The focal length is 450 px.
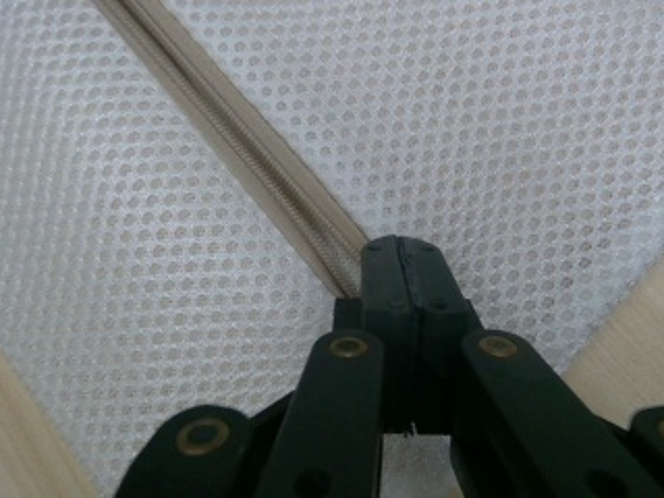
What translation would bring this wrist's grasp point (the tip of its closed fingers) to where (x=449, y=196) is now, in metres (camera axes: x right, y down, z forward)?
(0.015, -0.020, 0.005)

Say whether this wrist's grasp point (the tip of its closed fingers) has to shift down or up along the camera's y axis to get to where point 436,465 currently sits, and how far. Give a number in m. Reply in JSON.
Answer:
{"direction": "down", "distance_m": 0.040}

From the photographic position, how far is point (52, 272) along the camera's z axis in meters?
0.12

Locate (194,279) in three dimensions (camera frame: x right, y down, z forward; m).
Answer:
(-0.036, 0.008, 0.119)

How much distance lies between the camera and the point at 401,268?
0.273ft

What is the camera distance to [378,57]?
122 millimetres

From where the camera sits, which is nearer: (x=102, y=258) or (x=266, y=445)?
(x=266, y=445)

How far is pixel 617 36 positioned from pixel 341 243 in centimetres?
9.4

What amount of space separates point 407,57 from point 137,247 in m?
0.09

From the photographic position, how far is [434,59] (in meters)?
0.12

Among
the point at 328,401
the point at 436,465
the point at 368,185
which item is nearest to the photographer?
the point at 328,401

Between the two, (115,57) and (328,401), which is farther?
(115,57)

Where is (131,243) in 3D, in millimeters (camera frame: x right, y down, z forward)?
(-53, -1, 122)

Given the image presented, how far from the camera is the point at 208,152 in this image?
0.12 metres

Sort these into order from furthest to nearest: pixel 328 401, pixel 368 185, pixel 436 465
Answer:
pixel 368 185 → pixel 436 465 → pixel 328 401

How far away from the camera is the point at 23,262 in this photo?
125mm

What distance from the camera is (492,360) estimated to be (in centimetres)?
6.2

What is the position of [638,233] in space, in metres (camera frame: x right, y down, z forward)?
(0.077, -0.004, 0.109)

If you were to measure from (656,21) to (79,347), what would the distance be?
17.5 centimetres

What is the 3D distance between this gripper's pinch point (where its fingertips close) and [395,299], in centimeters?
4.0

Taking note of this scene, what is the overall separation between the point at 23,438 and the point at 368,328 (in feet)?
0.34

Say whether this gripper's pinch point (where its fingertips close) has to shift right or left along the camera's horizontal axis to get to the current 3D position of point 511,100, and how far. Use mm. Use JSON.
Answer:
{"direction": "right", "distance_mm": 32}

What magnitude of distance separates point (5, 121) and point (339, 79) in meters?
0.09

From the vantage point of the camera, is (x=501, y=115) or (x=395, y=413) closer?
(x=395, y=413)

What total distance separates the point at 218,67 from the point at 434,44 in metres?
0.06

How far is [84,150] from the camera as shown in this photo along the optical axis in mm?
127

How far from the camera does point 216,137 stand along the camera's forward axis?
125 mm
